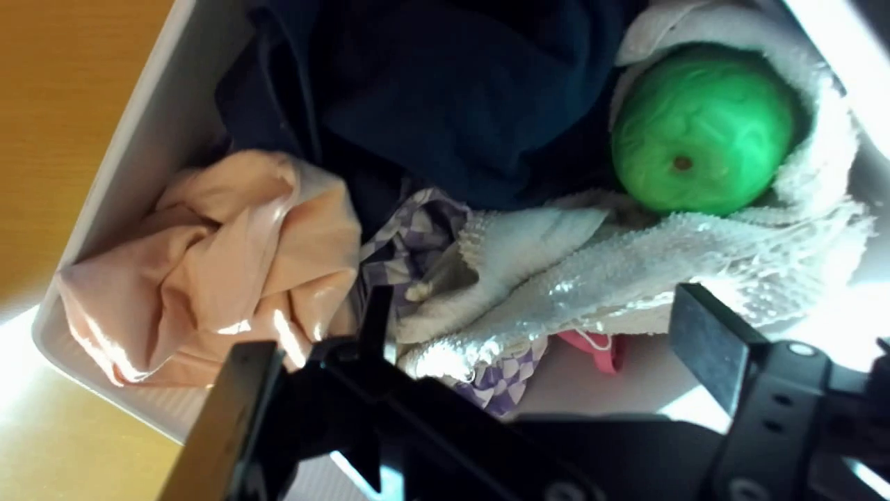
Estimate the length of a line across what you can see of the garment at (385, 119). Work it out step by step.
Real size ≈ 17.5 cm
Edge pixels: (223, 119), (606, 119)
Size in the image = 606 − 223 = 383 px
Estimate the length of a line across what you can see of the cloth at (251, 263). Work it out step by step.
Real size ≈ 15.9 cm
Edge pixels: (67, 315), (358, 234)
Size in the image = √((358 − 67)² + (315 − 234)²) = 302 px
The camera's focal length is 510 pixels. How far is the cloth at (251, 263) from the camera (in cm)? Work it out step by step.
Distance from the camera = focal length × real size / size in the image = 510 × 15.9 / 302 = 26.9 cm
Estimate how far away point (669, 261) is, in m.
0.210
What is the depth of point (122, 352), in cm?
25.9
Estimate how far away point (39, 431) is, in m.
0.708
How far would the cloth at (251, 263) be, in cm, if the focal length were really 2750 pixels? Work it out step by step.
Distance from the camera = focal length × real size / size in the image = 2750 × 15.9 / 302 = 144.8 cm
